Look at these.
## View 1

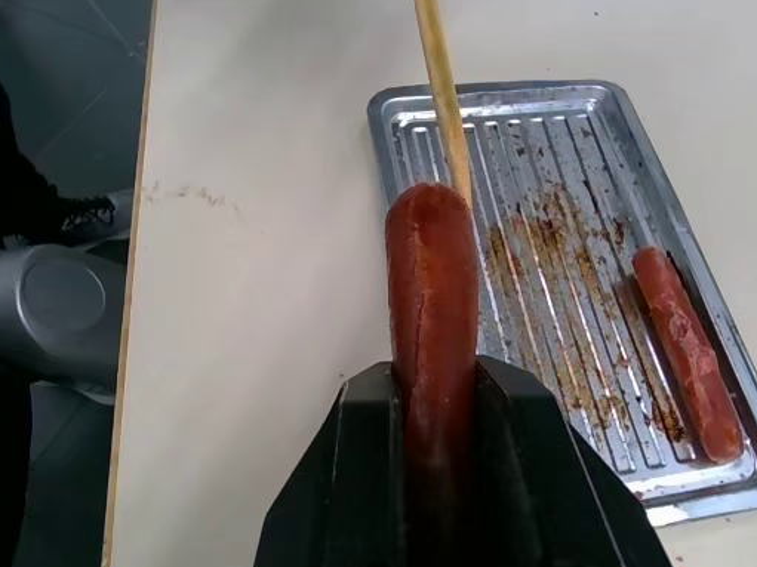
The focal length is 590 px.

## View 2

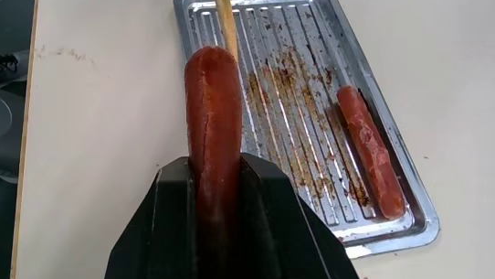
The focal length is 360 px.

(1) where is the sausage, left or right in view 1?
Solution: right
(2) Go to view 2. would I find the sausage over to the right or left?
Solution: right
